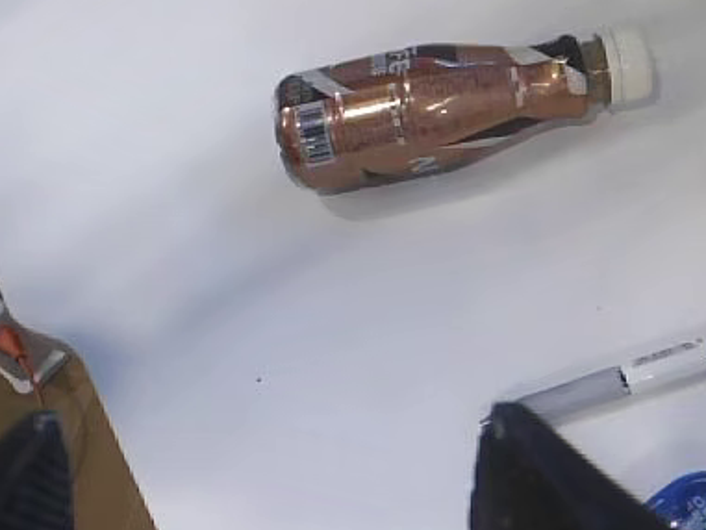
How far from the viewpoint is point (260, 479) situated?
0.383 m

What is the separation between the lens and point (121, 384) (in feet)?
1.426

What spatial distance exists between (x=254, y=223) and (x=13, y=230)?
0.161 metres

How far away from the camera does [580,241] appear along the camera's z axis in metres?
0.400

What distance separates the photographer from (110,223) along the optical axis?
50.1 cm

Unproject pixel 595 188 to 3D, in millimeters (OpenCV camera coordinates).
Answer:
(107, -34, 413)

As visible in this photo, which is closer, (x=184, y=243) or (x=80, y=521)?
(x=184, y=243)

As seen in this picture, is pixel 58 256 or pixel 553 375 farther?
pixel 58 256

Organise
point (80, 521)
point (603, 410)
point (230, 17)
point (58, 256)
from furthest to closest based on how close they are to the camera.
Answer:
point (80, 521) > point (230, 17) > point (58, 256) > point (603, 410)

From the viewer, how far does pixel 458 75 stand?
16.03 inches

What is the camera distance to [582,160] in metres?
0.423

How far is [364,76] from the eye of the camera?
416 mm

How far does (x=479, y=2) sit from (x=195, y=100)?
0.565ft

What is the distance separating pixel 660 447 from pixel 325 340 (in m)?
0.144

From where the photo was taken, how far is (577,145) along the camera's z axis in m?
0.429

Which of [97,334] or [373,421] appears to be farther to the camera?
[97,334]

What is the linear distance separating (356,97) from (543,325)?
0.130 metres

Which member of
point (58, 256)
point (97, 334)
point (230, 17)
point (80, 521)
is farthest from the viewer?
point (80, 521)

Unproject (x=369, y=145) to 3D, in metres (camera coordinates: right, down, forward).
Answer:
(0.008, -0.054, 0.414)

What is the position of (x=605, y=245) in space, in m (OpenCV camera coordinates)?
(0.106, -0.008, 0.396)

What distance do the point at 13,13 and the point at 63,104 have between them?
0.134 m

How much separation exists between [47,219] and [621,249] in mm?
318

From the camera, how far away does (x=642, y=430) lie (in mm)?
348
